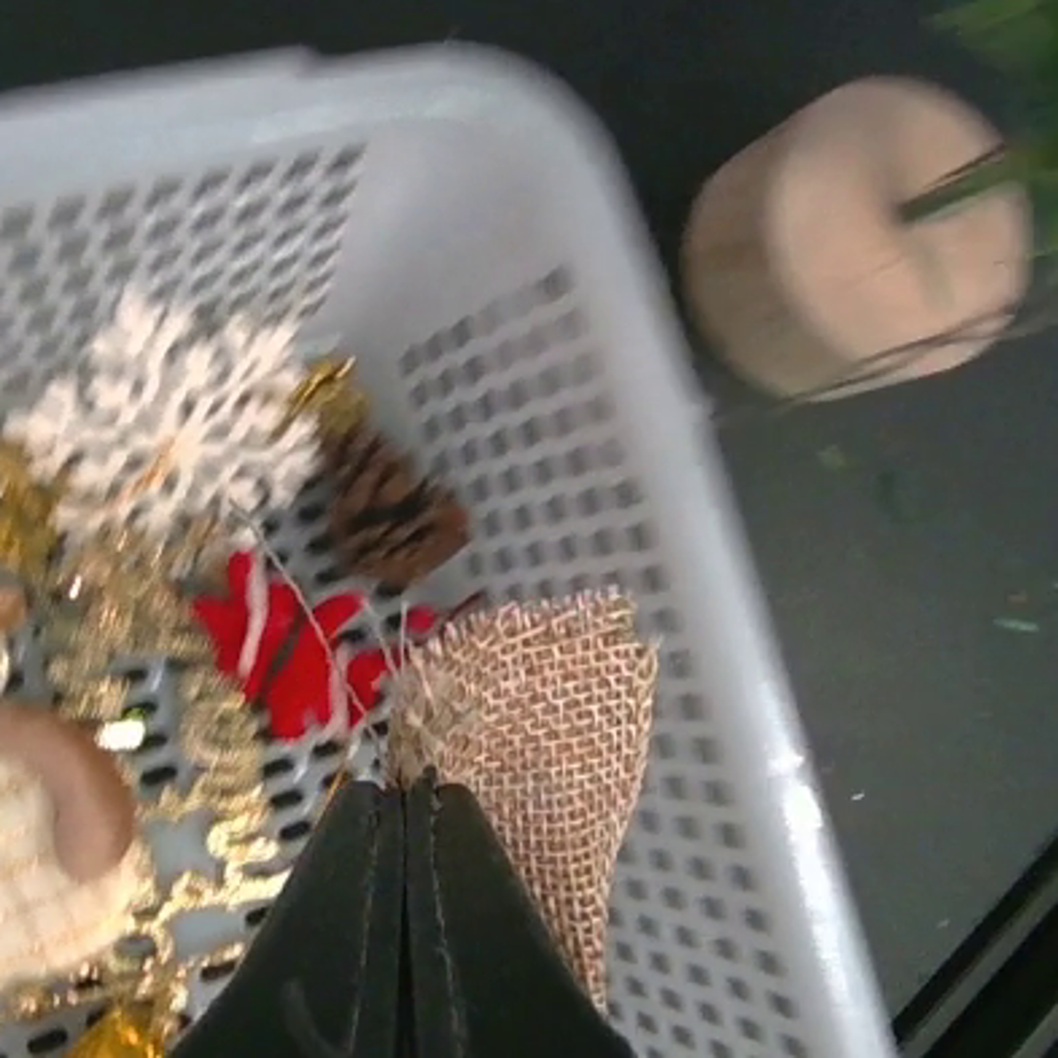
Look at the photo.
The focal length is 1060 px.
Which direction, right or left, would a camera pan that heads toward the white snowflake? Left
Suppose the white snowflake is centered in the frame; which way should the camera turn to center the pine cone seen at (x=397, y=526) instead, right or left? Right
